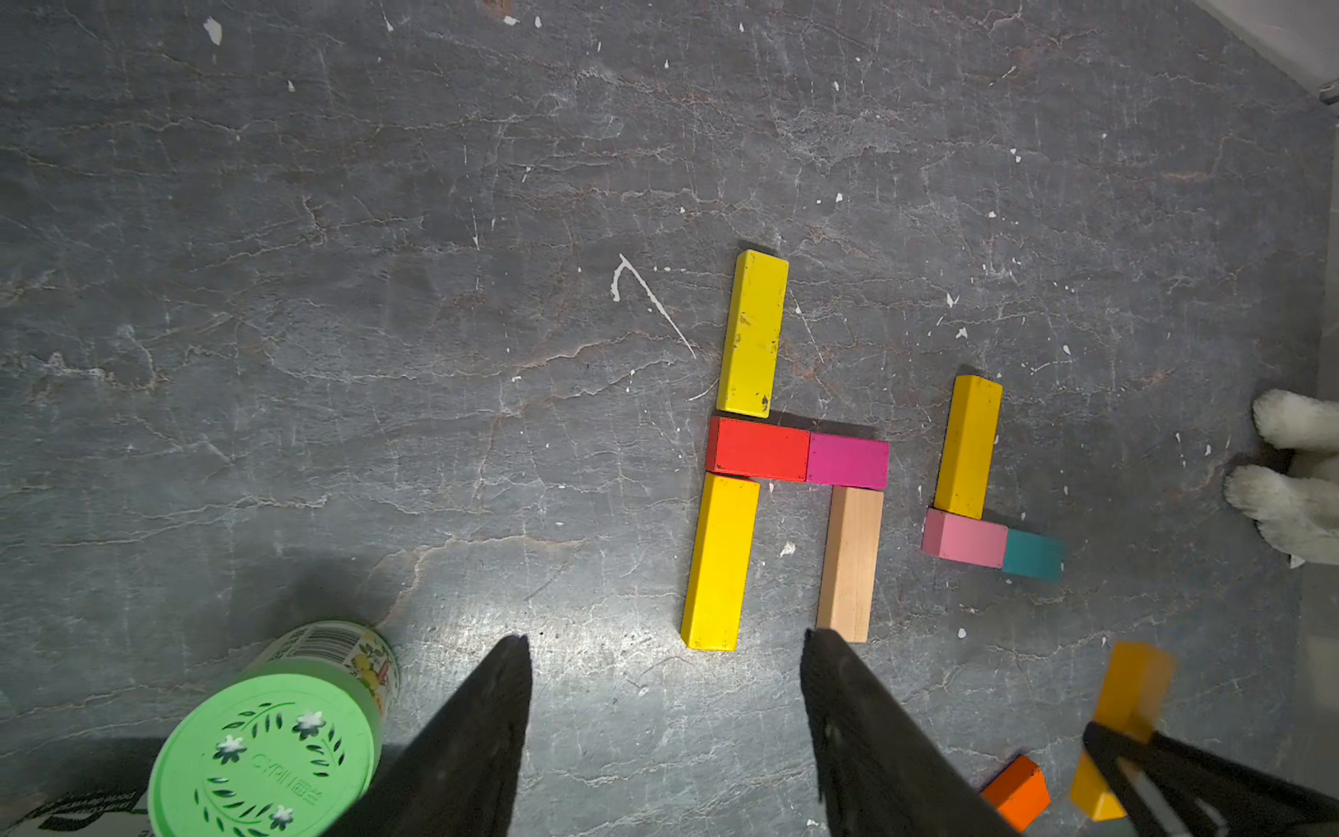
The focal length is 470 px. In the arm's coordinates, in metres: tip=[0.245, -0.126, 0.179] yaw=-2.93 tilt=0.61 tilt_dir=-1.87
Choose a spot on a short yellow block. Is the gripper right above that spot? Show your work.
Short yellow block: at (973, 413)
Going straight down, the gripper lands at: (568, 520)
Offset right in the picture ≈ 0.272 m
Offset up in the picture ≈ 0.053 m
Picture right, in the arm's axes = (cos(yaw), sin(yaw)) = (cos(-2.93), sin(-2.93)) = (-0.978, -0.210)
Picture up, in the arm's axes = (-sin(yaw), cos(yaw)) = (0.210, -0.978)
Move = offset right × picture right + offset up × picture up = 0.272 × (-0.978, -0.210) + 0.053 × (0.210, -0.978) = (-0.255, -0.109) m
Target = tip + move = (0.245, -0.126) + (-0.255, -0.109) = (-0.010, -0.235) m
Distance to move = √((-0.255)² + (-0.109)²) = 0.277 m
Lined up (within 0.02 m)? 0.277 ≥ 0.02, so no
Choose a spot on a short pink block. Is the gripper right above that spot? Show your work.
Short pink block: at (959, 538)
Going straight down, the gripper lands at: (568, 520)
Offset right in the picture ≈ 0.257 m
Offset up in the picture ≈ -0.026 m
Picture right, in the arm's axes = (cos(yaw), sin(yaw)) = (cos(-2.93), sin(-2.93)) = (-0.978, -0.210)
Picture up, in the arm's axes = (-sin(yaw), cos(yaw)) = (0.210, -0.978)
Move = offset right × picture right + offset up × picture up = 0.257 × (-0.978, -0.210) + (-0.026) × (0.210, -0.978) = (-0.257, -0.029) m
Target = tip + move = (0.245, -0.126) + (-0.257, -0.029) = (-0.012, -0.155) m
Distance to move = √((-0.257)² + (-0.029)²) = 0.259 m
Lined up (within 0.02 m)? 0.259 ≥ 0.02, so no
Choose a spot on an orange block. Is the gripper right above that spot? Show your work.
Orange block: at (1020, 797)
Going straight down, the gripper lands at: (568, 520)
Offset right in the picture ≈ 0.313 m
Offset up in the picture ≈ -0.199 m
Picture right, in the arm's axes = (cos(yaw), sin(yaw)) = (cos(-2.93), sin(-2.93)) = (-0.978, -0.210)
Picture up, in the arm's axes = (-sin(yaw), cos(yaw)) = (0.210, -0.978)
Move = offset right × picture right + offset up × picture up = 0.313 × (-0.978, -0.210) + (-0.199) × (0.210, -0.978) = (-0.348, 0.129) m
Target = tip + move = (0.245, -0.126) + (-0.348, 0.129) = (-0.103, 0.003) m
Distance to move = √((-0.348)² + 0.129²) = 0.371 m
Lined up (within 0.02 m)? 0.371 ≥ 0.02, so no
